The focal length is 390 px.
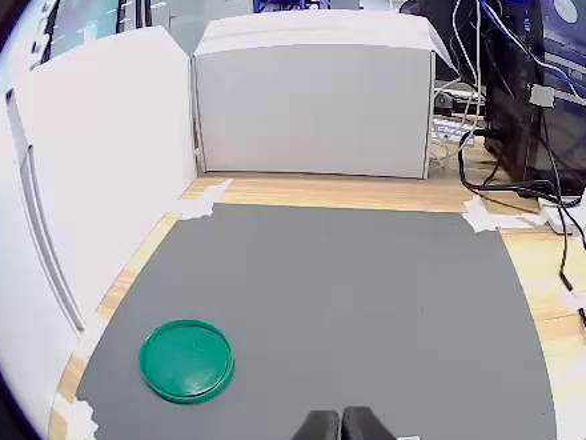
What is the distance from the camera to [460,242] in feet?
1.224

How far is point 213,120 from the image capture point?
52.6 centimetres

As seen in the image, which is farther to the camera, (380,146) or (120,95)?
(380,146)

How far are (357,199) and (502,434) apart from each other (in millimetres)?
351

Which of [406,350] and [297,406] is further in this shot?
[406,350]

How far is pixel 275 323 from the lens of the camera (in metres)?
0.300

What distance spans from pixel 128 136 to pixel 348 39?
0.297 m

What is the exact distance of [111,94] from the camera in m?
0.323

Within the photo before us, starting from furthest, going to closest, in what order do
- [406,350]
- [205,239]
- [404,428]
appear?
[205,239] → [406,350] → [404,428]

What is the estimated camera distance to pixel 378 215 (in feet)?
1.425

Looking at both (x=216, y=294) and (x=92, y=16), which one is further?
(x=92, y=16)

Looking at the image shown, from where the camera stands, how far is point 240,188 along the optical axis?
0.517 meters

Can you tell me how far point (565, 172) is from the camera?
418 millimetres

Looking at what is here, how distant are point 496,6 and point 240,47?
1.344ft

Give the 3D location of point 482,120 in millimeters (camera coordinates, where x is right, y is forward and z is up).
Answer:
(404, 706, 216)

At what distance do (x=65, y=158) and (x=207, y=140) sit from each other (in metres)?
0.304

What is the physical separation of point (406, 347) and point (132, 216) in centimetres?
32.1

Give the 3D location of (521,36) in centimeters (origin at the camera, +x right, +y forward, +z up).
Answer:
(30.7, 36.6, 25.7)

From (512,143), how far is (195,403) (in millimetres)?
526

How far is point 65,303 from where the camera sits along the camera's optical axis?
0.867ft

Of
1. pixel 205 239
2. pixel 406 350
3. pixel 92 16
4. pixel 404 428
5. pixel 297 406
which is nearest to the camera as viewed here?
pixel 404 428

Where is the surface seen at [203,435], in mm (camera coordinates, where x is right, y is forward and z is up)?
(-69, 202, -149)

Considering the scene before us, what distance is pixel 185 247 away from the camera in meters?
0.405
